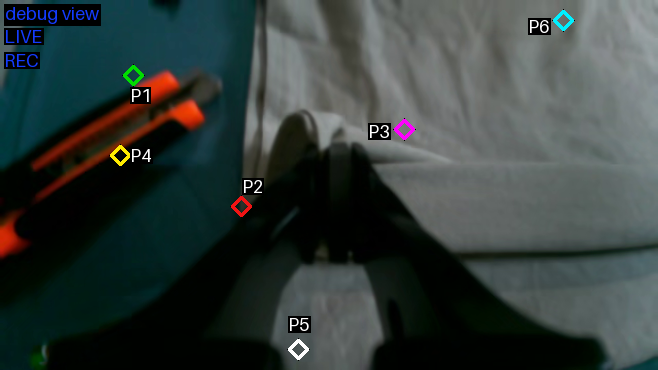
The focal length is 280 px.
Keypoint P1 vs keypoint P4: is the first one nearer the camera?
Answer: nope
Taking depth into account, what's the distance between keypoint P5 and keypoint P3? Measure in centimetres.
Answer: about 13.0 centimetres
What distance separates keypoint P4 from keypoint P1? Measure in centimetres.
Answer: about 5.5 centimetres
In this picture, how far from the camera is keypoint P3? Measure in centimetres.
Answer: about 16.1 centimetres
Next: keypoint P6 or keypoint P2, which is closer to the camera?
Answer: keypoint P2
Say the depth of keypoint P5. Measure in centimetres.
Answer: about 13.9 centimetres
